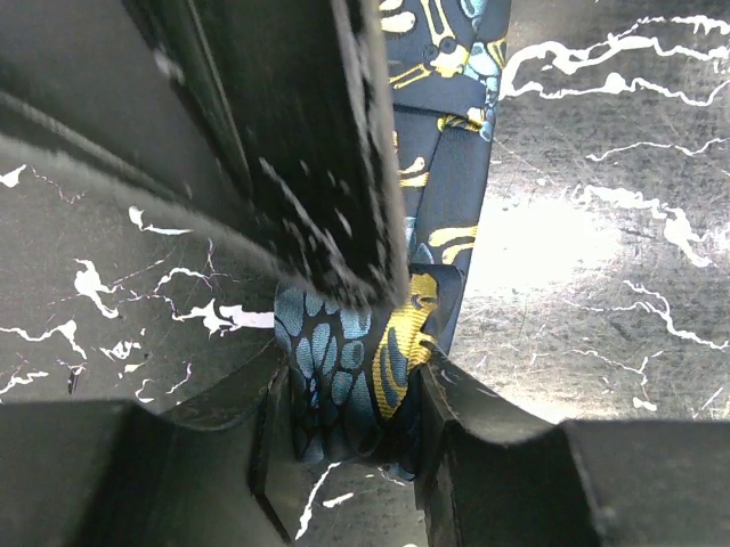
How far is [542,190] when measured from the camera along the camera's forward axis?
15.6cm

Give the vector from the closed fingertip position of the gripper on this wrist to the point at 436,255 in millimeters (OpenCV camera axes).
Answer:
(25, -27, 2)

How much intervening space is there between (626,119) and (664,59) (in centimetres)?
2.5

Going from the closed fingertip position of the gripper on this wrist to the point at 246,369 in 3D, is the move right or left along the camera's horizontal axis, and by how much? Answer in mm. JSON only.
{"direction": "left", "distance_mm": 25}

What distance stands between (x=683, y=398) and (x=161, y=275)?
191 mm

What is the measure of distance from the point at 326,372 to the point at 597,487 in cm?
8.3

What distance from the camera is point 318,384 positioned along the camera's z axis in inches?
3.66

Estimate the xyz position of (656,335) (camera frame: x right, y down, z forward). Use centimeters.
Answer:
(10.3, 2.1, 15.7)

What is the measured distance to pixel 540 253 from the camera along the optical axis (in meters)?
0.16

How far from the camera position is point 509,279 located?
0.16m

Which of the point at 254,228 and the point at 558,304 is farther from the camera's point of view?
the point at 558,304

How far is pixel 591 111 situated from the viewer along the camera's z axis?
0.511 feet

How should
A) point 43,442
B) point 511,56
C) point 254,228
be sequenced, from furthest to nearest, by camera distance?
point 511,56, point 254,228, point 43,442

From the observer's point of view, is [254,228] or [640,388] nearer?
[254,228]

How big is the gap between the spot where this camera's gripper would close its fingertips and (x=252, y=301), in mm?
40

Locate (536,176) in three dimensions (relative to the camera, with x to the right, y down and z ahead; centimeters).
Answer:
(6.0, -3.6, 15.6)

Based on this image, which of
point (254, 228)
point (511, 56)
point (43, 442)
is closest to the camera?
point (43, 442)

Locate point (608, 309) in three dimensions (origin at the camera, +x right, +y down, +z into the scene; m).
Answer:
(0.086, 0.011, 0.157)

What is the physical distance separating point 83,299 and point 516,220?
0.16m

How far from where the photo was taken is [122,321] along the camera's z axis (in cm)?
15.7

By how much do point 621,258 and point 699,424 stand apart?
14.0cm

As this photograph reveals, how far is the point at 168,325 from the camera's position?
157 millimetres

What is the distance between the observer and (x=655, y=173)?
0.16 m

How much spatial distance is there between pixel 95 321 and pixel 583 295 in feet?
0.57

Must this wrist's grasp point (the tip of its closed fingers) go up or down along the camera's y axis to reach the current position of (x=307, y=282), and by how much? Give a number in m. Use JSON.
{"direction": "up", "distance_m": 0.018}

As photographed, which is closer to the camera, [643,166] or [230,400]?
[230,400]

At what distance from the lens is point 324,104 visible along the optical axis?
0.199 feet
